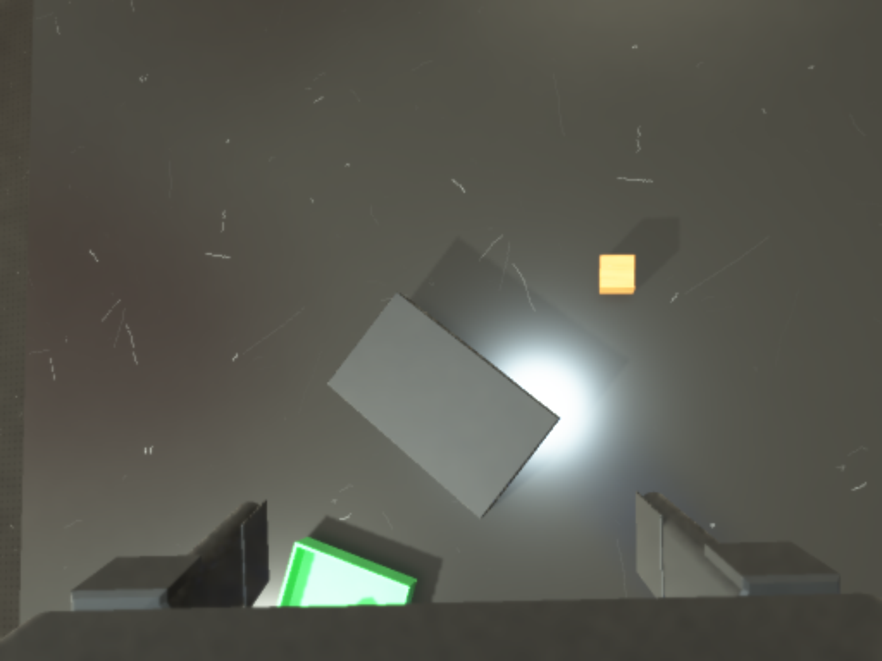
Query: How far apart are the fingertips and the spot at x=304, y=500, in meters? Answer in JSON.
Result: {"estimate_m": 0.391}
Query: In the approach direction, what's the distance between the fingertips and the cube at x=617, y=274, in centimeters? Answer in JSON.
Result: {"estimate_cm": 29.5}
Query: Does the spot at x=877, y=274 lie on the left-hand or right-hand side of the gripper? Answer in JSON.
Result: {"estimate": "right"}
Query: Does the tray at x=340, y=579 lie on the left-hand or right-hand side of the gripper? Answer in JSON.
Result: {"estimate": "left"}
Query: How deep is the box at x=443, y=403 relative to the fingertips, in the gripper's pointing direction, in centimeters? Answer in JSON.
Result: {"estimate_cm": 29.6}
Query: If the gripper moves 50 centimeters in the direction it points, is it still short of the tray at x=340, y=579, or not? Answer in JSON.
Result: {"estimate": false}
